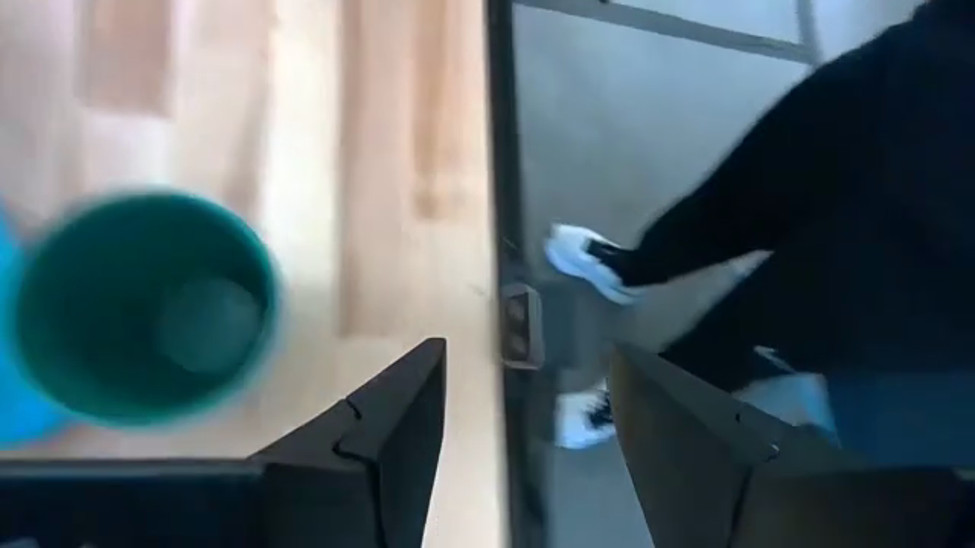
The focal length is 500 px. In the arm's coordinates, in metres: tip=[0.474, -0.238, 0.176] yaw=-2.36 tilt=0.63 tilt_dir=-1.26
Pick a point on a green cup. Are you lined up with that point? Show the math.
Green cup: at (147, 303)
Spot straight below the gripper: (408, 375)
Gap right in the image ≈ -0.125 m
Gap up in the image ≈ 0.031 m
Image right, in the arm's axes = (cos(yaw), sin(yaw)) = (cos(-2.36), sin(-2.36)) = (-0.710, -0.704)
Image up, in the arm's axes = (-sin(yaw), cos(yaw)) = (0.704, -0.710)
Move = gap right × image right + gap up × image up = -0.125 × (-0.710, -0.704) + 0.031 × (0.704, -0.710) = (0.111, 0.066) m
New position = tip + move = (0.474, -0.238) + (0.111, 0.066) = (0.585, -0.172) m
Length of the move = √(0.111² + 0.066²) = 0.129 m
Lined up (within 0.02 m)? 0.129 ≥ 0.02, so no
